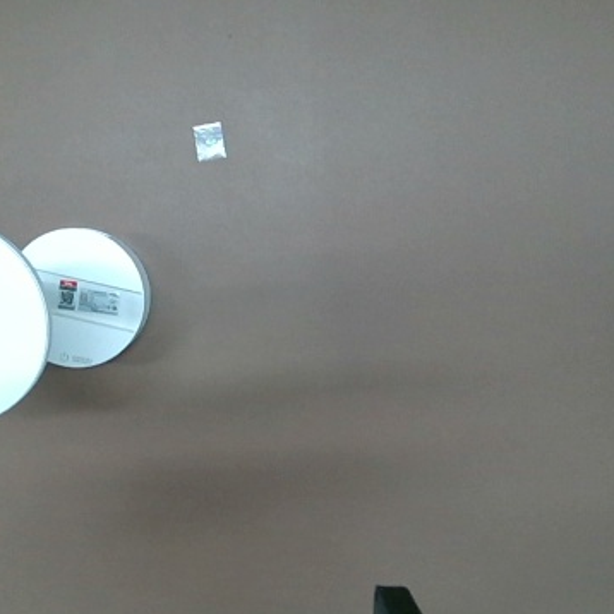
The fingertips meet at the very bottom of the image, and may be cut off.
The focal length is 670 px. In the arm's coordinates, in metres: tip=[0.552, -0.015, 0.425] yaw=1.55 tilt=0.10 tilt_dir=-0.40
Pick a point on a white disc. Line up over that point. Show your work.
White disc: at (96, 283)
Going straight down, the gripper lands at: (227, 333)
Error right in the image ≈ -0.108 m
Error up in the image ≈ 0.047 m
Image right, in the arm's axes = (cos(yaw), sin(yaw)) = (cos(1.55), sin(1.55)) = (0.021, 1.000)
Image up, in the arm's axes = (-sin(yaw), cos(yaw)) = (-1.000, 0.021)
Move = error right × image right + error up × image up = -0.108 × (0.021, 1.000) + 0.047 × (-1.000, 0.021) = (-0.049, -0.107) m
New position = tip + move = (0.552, -0.015) + (-0.049, -0.107) = (0.503, -0.122) m
Length of the move = √((-0.049)² + (-0.107)²) = 0.118 m
Lined up before the move (within 0.02 m)? 0.118 ≥ 0.02, so no
